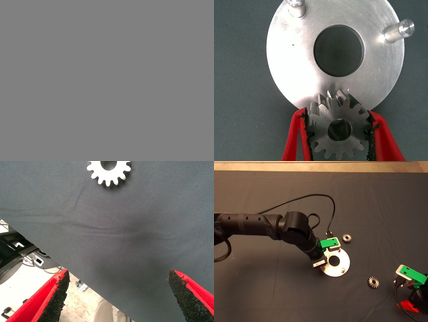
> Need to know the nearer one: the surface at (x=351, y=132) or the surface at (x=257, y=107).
The surface at (x=351, y=132)
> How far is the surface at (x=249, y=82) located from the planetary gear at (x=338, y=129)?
9.4 cm
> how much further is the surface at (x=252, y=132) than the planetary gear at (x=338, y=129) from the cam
4.2 cm
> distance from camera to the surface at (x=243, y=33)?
11.8 cm
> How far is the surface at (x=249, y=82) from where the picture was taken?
12.3 cm
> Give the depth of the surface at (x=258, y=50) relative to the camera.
12.1 cm
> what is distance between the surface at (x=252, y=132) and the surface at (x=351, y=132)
10.1 cm
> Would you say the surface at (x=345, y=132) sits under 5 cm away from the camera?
No
